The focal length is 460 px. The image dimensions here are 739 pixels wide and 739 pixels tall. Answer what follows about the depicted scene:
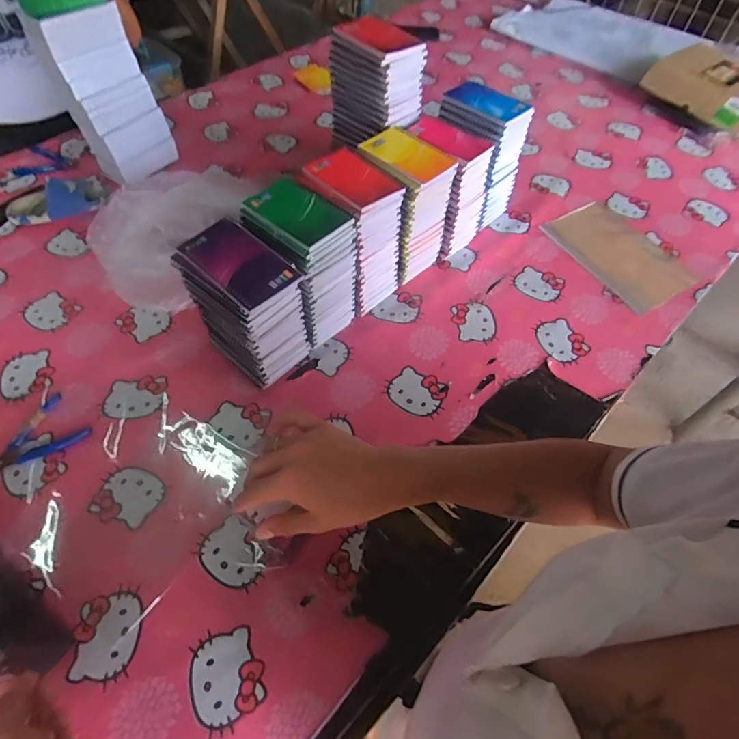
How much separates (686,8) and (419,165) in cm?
204.9

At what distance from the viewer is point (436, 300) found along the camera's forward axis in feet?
2.624

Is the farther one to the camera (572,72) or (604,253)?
(572,72)

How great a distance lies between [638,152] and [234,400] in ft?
3.804

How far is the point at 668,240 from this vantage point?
93.0cm

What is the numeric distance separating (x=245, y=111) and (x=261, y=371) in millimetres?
825

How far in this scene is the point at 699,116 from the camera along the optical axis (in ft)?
4.215

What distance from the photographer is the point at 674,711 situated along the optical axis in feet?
0.628

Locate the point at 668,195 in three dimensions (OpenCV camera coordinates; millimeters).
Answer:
(677, -393, 1050)

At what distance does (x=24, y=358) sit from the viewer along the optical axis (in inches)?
27.86

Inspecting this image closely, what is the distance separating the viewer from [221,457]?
62.5 cm

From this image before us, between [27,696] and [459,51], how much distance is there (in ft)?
5.582

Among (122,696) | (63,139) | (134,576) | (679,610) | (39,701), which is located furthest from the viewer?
(63,139)

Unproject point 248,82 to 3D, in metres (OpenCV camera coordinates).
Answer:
(-0.324, -0.767, 1.240)

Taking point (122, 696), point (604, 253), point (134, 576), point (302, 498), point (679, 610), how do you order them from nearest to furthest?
point (679, 610) < point (302, 498) < point (122, 696) < point (134, 576) < point (604, 253)

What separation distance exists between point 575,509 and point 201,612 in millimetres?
413

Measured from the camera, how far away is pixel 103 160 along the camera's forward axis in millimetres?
925

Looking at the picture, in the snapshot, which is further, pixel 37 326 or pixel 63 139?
pixel 63 139

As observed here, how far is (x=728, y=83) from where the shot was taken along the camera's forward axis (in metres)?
1.325

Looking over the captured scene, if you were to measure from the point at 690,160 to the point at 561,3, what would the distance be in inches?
37.04

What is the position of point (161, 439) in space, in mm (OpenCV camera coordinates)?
(-285, 96, 636)

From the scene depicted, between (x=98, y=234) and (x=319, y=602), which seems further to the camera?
(x=98, y=234)

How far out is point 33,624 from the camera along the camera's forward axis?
1.534 ft
